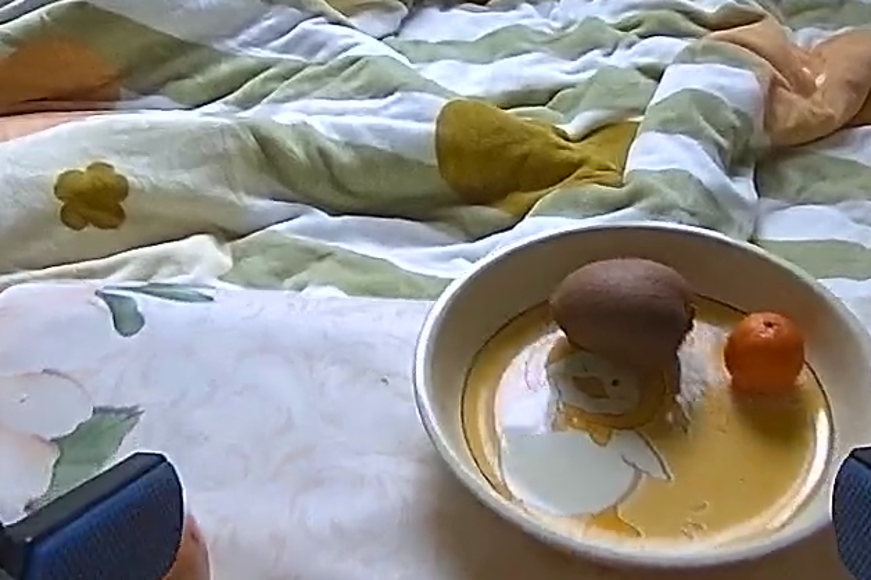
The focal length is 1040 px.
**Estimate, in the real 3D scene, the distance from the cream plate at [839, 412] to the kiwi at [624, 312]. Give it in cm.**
about 10.2 cm

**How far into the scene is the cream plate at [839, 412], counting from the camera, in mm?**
about 420 mm

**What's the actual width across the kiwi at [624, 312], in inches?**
about 2.3 in

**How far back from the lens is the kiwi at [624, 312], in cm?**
about 42.9 cm

